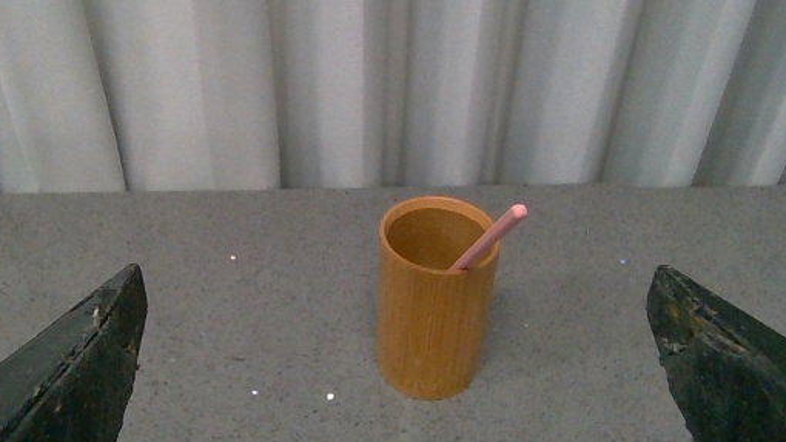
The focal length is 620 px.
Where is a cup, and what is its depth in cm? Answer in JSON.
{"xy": [433, 308], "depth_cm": 39.9}
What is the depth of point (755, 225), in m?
0.624
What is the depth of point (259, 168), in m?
0.672
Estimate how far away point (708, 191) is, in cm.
67.4
